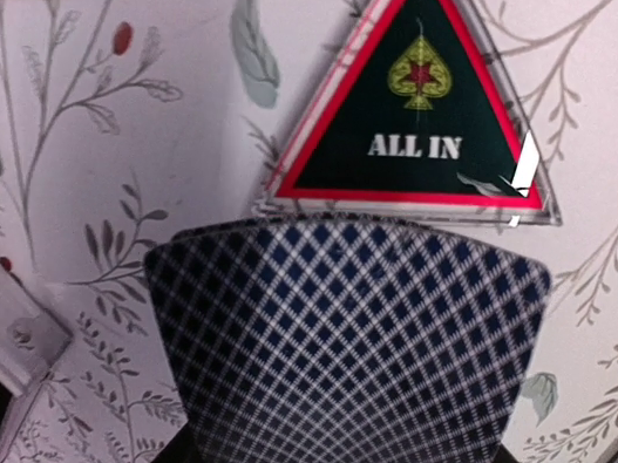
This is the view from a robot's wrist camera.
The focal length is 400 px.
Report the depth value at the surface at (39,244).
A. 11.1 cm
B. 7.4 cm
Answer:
A
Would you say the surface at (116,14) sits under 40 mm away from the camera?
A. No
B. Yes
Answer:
A
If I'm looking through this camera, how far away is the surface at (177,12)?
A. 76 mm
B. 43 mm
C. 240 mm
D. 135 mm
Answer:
A
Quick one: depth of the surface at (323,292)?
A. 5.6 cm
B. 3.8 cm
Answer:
A
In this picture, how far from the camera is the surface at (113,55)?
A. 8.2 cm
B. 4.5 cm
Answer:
A
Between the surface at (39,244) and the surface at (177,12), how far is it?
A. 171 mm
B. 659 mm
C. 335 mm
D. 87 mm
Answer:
D
